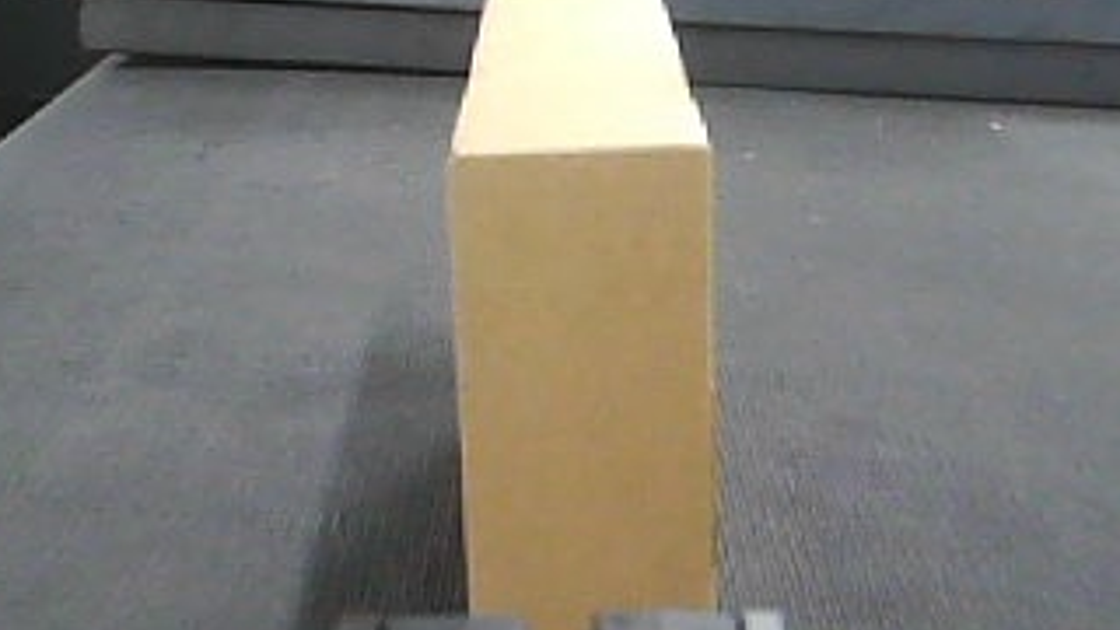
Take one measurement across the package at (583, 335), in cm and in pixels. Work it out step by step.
True size ≈ 5.3 cm
Endpoints: (458, 337), (717, 333)
Size in the image = √((717 − 458)² + (337 − 333)²) = 259 px
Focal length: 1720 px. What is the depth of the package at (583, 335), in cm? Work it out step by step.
Distance from the camera = focal length × true size / size in the image = 1720 × 5.3 / 259 = 35.2 cm
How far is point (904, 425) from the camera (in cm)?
60.8
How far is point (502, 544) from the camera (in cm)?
35.8
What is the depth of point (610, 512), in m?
0.357
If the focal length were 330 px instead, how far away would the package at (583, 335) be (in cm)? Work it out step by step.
Distance from the camera = focal length × true size / size in the image = 330 × 5.3 / 259 = 6.8 cm
